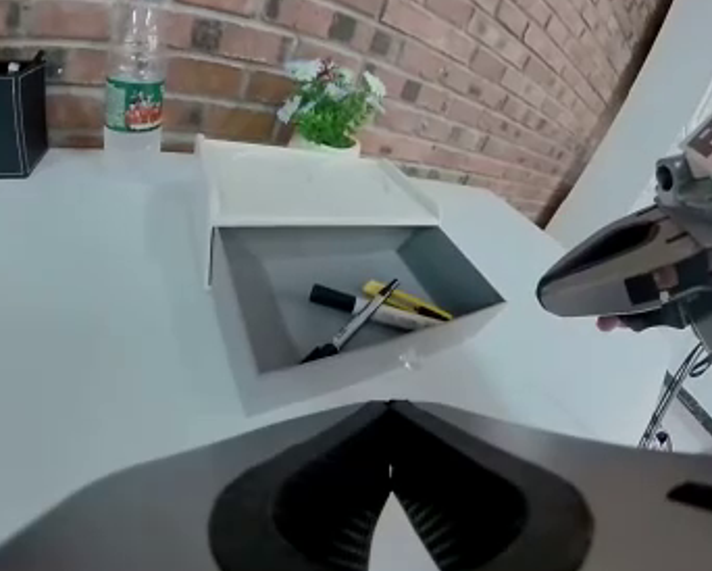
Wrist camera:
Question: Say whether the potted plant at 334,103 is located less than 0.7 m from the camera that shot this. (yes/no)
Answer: Yes.

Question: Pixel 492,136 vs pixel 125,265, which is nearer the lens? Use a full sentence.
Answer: Of the two, pixel 492,136 and pixel 125,265, the one nearest the camera is pixel 125,265.

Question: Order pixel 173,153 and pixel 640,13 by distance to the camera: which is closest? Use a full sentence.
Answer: Of pixel 173,153 and pixel 640,13, the lower depth value goes to pixel 173,153.

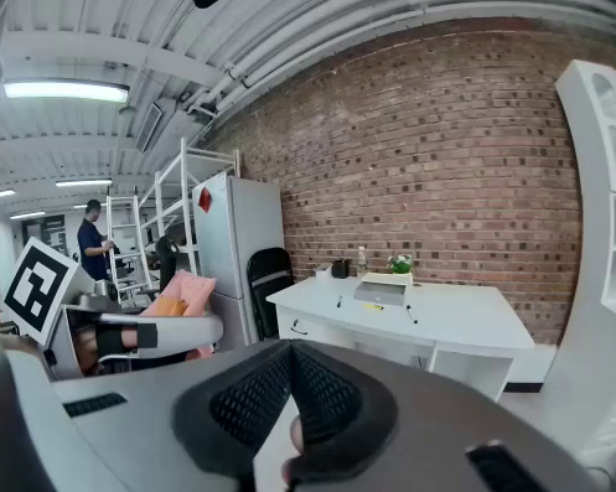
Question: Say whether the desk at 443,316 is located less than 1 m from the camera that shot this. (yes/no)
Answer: Yes.

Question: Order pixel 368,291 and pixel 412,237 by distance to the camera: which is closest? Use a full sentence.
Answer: Of pixel 368,291 and pixel 412,237, the lower depth value goes to pixel 368,291.

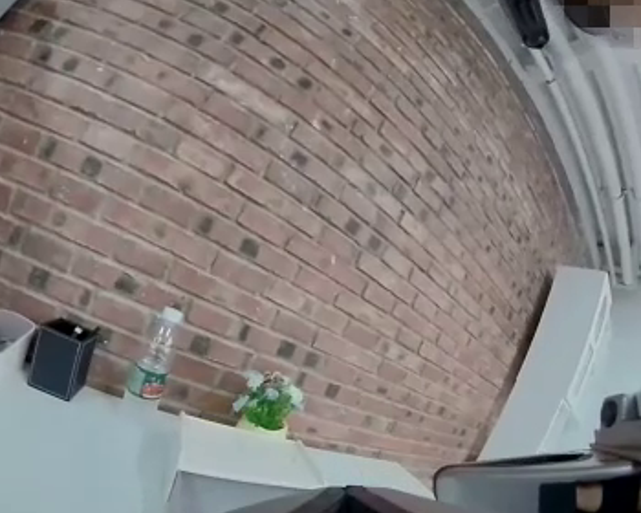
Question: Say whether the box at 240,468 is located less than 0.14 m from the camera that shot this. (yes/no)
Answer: No.

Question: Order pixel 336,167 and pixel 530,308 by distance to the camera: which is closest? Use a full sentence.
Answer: Of pixel 336,167 and pixel 530,308, the lower depth value goes to pixel 336,167.

